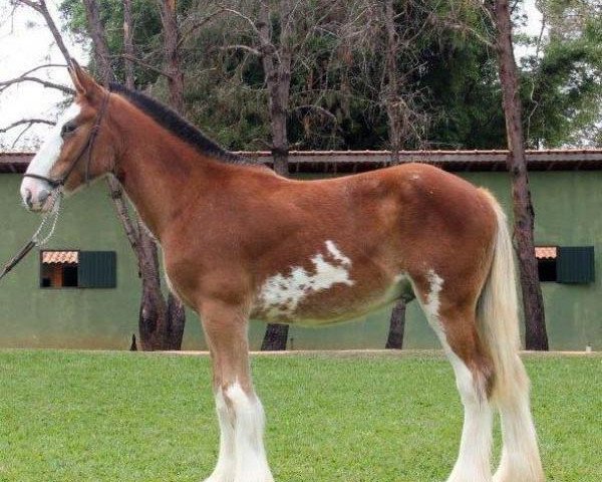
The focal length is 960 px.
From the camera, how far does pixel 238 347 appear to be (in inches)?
191

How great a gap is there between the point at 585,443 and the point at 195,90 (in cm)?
1490

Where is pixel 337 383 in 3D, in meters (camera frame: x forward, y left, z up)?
(10.84, -0.41, -1.60)

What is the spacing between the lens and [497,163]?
17594mm

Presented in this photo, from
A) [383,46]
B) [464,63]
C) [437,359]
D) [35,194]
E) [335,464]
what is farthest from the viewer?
[464,63]

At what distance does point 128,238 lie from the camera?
17.4 m

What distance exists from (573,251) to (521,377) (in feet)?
44.3

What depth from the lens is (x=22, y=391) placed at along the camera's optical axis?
1037cm

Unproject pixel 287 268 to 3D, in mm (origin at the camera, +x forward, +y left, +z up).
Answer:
(4918, 69, -141)

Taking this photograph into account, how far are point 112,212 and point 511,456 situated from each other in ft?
47.0

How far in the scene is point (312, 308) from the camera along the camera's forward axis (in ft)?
16.3

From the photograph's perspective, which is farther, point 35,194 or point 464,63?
point 464,63

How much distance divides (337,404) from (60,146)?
499 cm

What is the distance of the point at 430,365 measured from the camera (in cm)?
1258

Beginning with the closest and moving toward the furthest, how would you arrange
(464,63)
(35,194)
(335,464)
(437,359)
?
1. (35,194)
2. (335,464)
3. (437,359)
4. (464,63)

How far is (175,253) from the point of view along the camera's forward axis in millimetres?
4941

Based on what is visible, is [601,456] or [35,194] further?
[601,456]

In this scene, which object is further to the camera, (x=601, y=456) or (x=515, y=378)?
(x=601, y=456)

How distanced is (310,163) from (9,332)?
6538 mm

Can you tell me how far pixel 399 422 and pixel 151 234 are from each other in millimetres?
3602

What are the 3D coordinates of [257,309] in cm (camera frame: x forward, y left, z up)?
(497, 23, -36)

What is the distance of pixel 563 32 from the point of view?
26.5 m

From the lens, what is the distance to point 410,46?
64.8 feet
